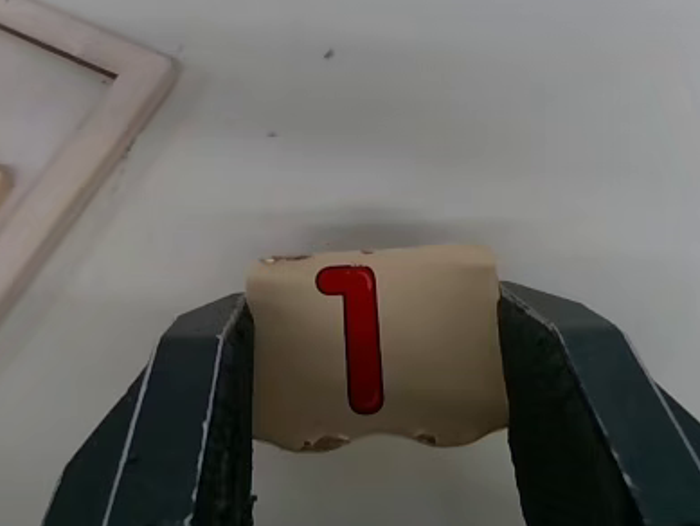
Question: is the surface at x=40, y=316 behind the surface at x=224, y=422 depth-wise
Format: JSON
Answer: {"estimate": true}

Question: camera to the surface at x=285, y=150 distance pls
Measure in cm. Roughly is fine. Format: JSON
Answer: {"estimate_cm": 13}

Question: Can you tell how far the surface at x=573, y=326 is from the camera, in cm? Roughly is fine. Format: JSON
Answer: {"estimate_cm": 8}

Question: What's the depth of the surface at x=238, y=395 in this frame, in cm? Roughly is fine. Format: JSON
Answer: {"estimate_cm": 8}

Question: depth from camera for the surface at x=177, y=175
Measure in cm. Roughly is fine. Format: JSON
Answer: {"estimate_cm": 13}

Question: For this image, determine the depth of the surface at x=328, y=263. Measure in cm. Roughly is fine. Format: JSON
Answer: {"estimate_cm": 10}

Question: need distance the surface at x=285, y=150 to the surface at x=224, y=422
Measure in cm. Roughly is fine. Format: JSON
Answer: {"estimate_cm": 7}

